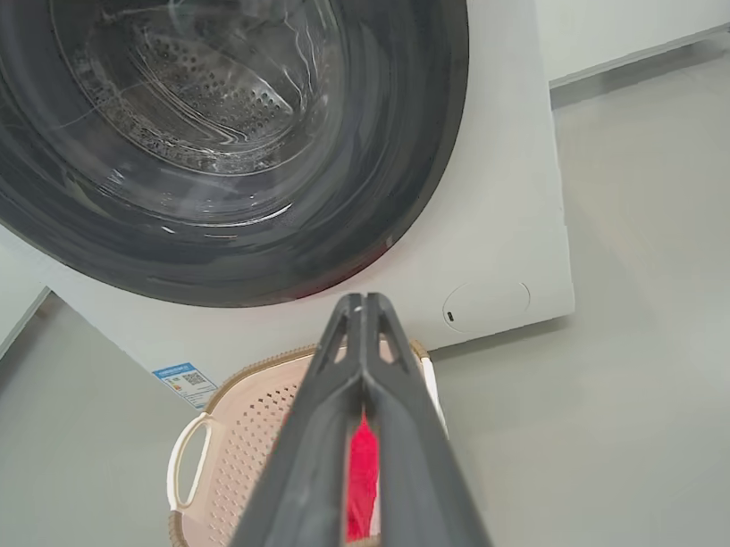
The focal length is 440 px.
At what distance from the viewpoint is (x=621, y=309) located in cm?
59.2

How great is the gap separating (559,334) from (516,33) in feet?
1.289

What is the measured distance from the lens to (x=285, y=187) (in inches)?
18.20

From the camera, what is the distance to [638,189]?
2.489ft

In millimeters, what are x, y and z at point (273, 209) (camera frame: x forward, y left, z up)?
(468, 95, 67)

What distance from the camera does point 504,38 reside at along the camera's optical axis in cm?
38.6

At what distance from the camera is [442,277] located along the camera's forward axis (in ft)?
1.769

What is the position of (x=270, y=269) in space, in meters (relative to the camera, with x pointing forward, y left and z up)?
(0.485, 0.103, 0.004)

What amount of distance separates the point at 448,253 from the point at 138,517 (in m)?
0.614

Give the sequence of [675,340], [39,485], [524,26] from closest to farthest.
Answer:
[524,26], [675,340], [39,485]

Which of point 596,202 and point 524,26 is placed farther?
point 596,202

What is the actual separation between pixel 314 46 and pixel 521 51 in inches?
7.25

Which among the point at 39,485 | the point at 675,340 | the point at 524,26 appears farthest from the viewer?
the point at 39,485

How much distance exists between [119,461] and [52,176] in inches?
21.37

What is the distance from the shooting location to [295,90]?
441 millimetres

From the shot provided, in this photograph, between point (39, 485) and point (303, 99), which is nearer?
point (303, 99)

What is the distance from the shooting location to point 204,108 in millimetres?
459

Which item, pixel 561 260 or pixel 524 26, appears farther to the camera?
pixel 561 260

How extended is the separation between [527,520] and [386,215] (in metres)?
0.355

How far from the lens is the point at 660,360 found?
0.513 metres

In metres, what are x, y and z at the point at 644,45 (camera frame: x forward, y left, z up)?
(0.915, -0.591, 0.484)

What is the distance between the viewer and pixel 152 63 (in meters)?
0.431

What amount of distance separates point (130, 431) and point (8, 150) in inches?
22.21
